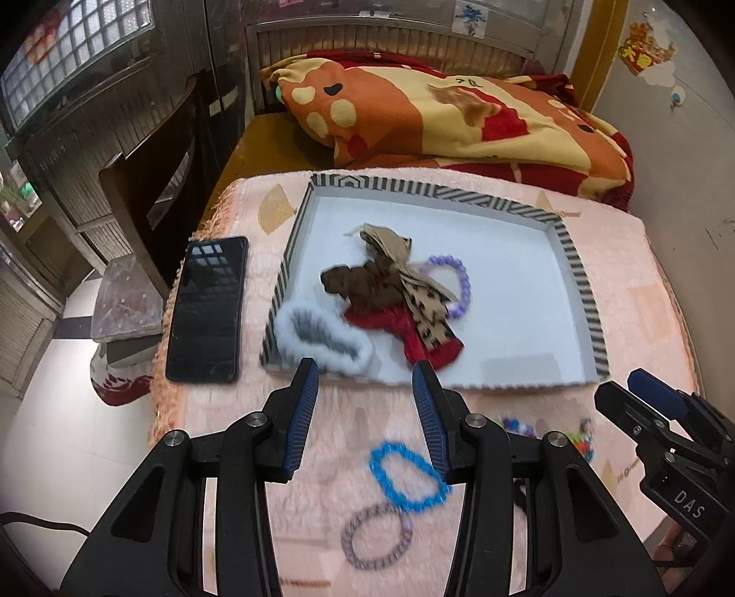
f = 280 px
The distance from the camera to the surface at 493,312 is 26.4 centimetres.
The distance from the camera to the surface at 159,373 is 21.3 centimetres.
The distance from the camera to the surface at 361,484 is 18.7 centimetres.
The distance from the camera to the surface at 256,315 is 25.0 centimetres.
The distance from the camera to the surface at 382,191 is 31.6 centimetres.
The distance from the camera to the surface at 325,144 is 32.7 centimetres.
